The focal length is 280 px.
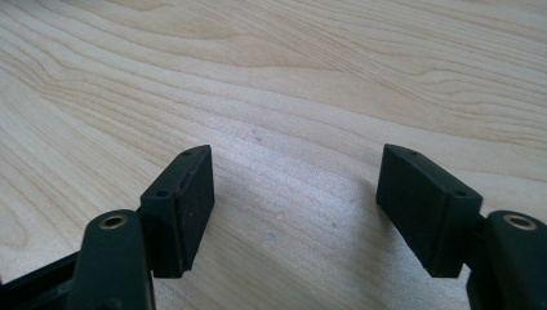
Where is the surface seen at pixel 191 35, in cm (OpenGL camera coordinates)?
(-4.4, 6.4, -15.0)

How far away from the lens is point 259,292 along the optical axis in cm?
9.2

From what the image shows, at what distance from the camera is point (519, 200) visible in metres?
0.105

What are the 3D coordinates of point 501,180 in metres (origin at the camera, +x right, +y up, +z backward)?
(0.089, -0.010, -0.109)

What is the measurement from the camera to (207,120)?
12.4cm

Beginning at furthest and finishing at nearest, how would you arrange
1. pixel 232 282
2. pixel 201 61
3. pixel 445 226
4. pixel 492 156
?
pixel 201 61, pixel 492 156, pixel 232 282, pixel 445 226

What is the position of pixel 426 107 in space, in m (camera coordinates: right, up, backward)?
(0.069, 0.021, -0.126)

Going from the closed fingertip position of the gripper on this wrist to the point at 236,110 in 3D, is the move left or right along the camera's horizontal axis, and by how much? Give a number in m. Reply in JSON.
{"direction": "left", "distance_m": 0.025}

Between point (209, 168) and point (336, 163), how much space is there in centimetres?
5.2

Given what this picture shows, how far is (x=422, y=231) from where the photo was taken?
71mm

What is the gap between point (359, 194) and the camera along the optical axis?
107mm

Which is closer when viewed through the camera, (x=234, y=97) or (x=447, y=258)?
(x=447, y=258)

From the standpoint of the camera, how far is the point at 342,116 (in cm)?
12.4

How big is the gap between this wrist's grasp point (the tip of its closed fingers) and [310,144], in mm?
14

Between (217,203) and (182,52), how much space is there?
85mm

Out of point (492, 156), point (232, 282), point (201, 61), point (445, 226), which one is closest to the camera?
point (445, 226)

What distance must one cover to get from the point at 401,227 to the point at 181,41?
0.446 ft

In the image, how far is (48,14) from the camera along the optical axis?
0.160 m

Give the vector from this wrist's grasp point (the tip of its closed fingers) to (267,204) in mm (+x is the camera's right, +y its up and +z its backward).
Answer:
(-11, -12, 7)

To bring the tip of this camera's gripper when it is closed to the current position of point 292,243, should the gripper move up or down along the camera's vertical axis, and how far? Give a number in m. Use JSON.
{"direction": "down", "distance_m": 0.025}

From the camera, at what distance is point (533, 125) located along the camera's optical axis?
12.1 cm

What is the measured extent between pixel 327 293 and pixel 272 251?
0.073 feet

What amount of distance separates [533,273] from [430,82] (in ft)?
0.351

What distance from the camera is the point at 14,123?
0.124 meters

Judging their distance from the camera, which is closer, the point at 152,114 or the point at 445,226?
the point at 445,226

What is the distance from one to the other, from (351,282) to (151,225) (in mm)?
66

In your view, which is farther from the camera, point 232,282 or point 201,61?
point 201,61
